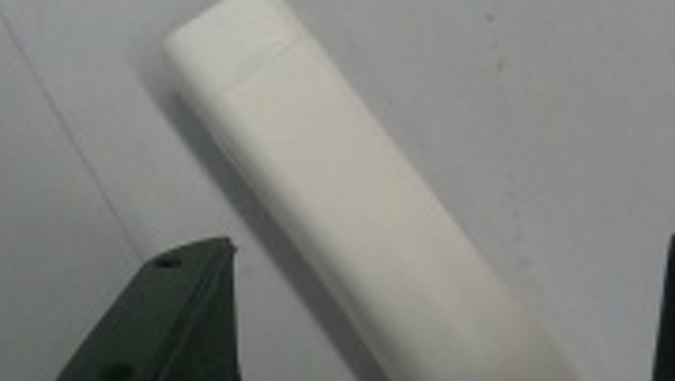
Where in the image do you see the white stick, and how far from the camera (in cm)?
Answer: (397, 250), 11.8cm
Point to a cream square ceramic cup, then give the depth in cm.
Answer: I can't tell, because I don't see any cream square ceramic cup.
